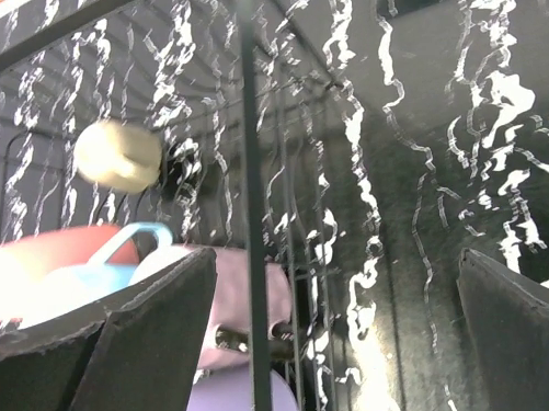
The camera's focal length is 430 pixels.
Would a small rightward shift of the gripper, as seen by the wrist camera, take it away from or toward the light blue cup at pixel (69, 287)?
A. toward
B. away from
B. away from
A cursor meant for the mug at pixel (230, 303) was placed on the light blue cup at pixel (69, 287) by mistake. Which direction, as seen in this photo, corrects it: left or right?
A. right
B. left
A. right
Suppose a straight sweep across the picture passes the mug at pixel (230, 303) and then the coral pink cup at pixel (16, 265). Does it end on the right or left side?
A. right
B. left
B. left
